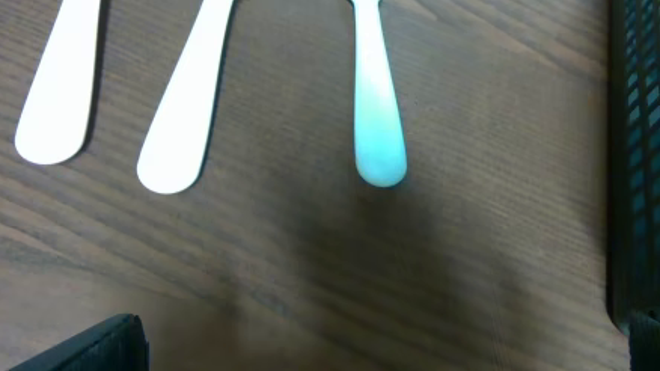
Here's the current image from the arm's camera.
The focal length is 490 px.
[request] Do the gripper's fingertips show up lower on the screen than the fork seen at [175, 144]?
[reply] Yes.
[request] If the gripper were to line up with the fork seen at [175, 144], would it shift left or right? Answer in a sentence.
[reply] From the hand's current position, the fork seen at [175, 144] is to the left.
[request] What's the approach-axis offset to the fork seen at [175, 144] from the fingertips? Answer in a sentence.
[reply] The remaining forward travel before the fingers are even with the fork seen at [175, 144] is 4.2 inches.
